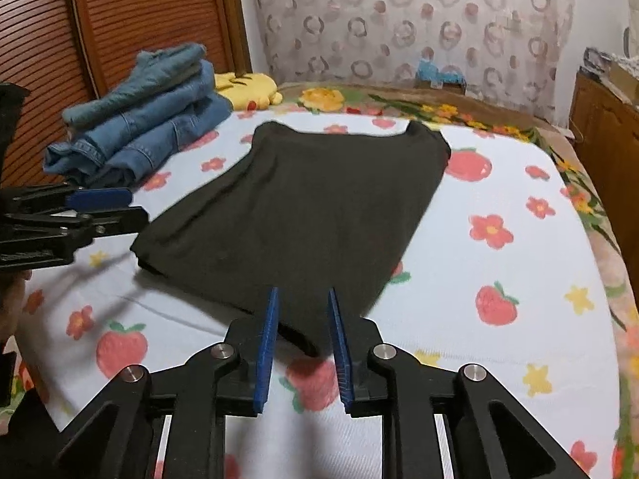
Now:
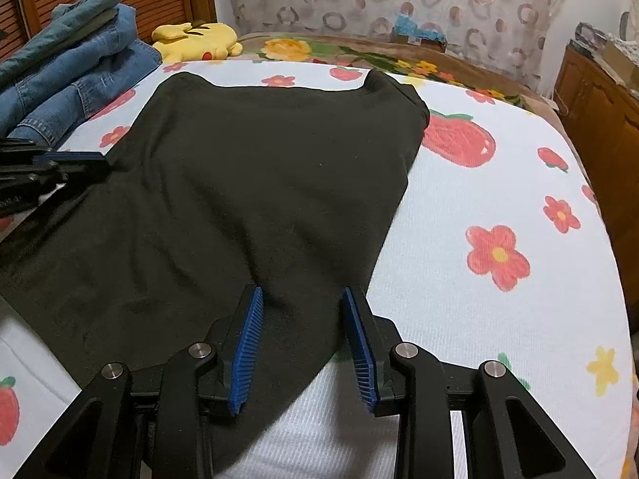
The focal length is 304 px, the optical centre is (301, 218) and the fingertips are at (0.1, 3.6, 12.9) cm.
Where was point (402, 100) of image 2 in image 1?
[432, 141]
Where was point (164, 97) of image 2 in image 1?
[266, 138]
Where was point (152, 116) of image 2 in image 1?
[260, 151]
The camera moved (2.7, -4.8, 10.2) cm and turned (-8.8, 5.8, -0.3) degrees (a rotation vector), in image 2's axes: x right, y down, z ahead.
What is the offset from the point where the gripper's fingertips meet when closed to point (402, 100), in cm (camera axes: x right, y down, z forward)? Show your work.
Same point in image 1: (432, 141)
Lens distortion: too large to triangulate
Depth: about 22.6 cm
Right of the camera: about 8.3 cm
Down from the camera: about -9.7 cm
From the fingertips = (right, down, depth) - fingertips = (8.3, -9.7, 22.6) - (0.1, 3.6, 12.9) = (8.2, -13.3, 9.7) cm
Would closing now pinch that exact spot? no
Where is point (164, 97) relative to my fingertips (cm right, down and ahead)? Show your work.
Same point in image 1: (266, 138)
Lens distortion: too large to triangulate
Depth: about 23.3 cm
Right of the camera: about -12.2 cm
Down from the camera: about -10.7 cm
From the fingertips = (right, down, depth) - fingertips = (-12.2, -10.7, 23.3) - (0.1, 3.6, 12.9) = (-12.3, -14.3, 10.4) cm
Would closing now pinch that exact spot? no
